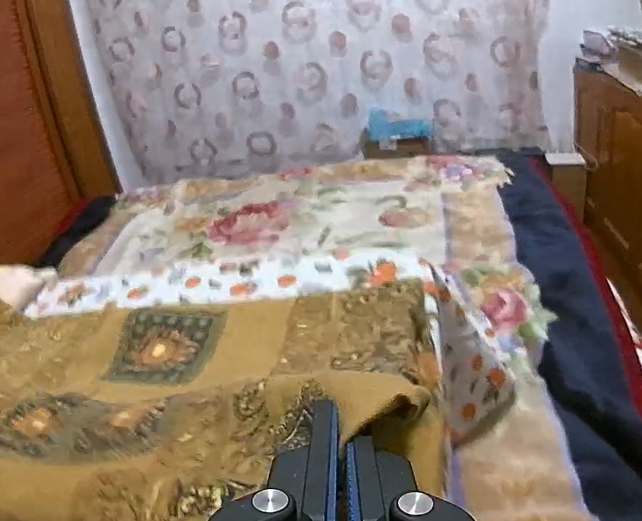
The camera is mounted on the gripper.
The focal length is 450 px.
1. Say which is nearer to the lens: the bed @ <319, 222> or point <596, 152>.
the bed @ <319, 222>
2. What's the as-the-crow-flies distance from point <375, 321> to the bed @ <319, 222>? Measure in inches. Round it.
~34 inches
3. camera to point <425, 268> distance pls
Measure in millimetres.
~434 millimetres
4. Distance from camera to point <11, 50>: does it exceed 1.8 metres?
no
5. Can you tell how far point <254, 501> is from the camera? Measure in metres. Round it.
~0.08 metres
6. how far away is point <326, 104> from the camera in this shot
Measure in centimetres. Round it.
~210 centimetres
